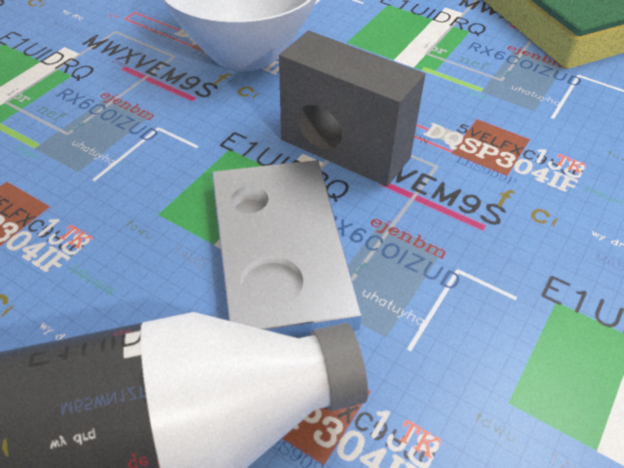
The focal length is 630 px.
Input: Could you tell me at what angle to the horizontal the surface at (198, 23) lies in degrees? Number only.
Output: 72
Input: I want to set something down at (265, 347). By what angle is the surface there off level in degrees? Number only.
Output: 28
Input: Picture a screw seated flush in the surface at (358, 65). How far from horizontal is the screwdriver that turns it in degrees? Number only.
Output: 90
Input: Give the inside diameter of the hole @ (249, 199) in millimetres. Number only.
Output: 19
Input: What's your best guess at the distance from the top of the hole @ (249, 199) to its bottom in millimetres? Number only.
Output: 10
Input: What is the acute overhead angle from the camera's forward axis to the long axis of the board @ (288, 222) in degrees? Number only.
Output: 11
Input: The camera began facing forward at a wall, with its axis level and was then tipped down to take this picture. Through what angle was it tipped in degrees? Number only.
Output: 49
